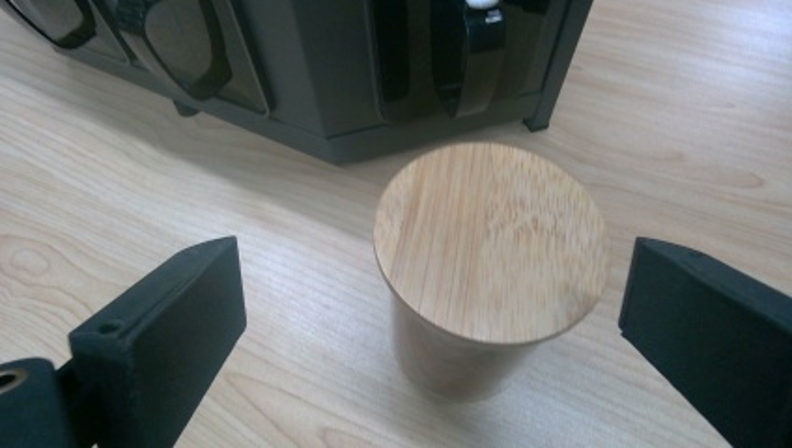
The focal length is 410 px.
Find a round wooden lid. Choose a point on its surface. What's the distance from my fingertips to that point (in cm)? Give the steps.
Where the fingertips would meet: at (427, 248), depth ≈ 11.2 cm
Round wooden lid: at (490, 245), depth ≈ 10.2 cm
Forward = object depth - fingertip depth = 10.2 - 11.2 = -1.0 cm
Right of the fingertips ≈ 1.5 cm
Down from the fingertips ≈ -0.1 cm
Total distance = √(forward² + right² + down²) = √((-1.0)² + 1.5² + (-0.1)²) = 1.8 cm
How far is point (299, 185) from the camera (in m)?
0.213
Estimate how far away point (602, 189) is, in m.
0.207
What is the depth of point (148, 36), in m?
0.154
